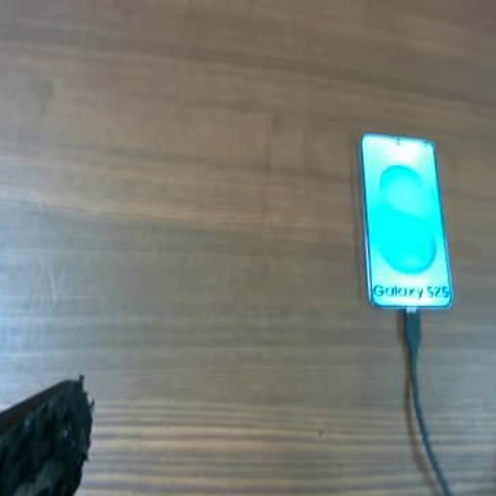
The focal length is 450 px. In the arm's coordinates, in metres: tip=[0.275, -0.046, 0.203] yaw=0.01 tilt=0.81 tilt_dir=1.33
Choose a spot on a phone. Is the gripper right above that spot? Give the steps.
Phone: at (405, 233)
Going straight down, the gripper lands at: (221, 399)
Offset right in the image ≈ 0.137 m
Offset up in the image ≈ 0.127 m
Image right, in the arm's axes = (cos(yaw), sin(yaw)) = (cos(0.01), sin(0.01)) = (1.000, 0.010)
Image up, in the arm's axes = (-sin(yaw), cos(yaw)) = (-0.010, 1.000)
Move = offset right * image right + offset up * image up = 0.137 * (1.000, 0.010) + 0.127 * (-0.010, 1.000) = (0.136, 0.128) m
New position = tip + move = (0.275, -0.046) + (0.136, 0.128) = (0.411, 0.082) m
Distance to move = sqrt(0.136^2 + 0.128^2) = 0.187 m
Lined up (within 0.02 m)? 0.187 >= 0.02, so no
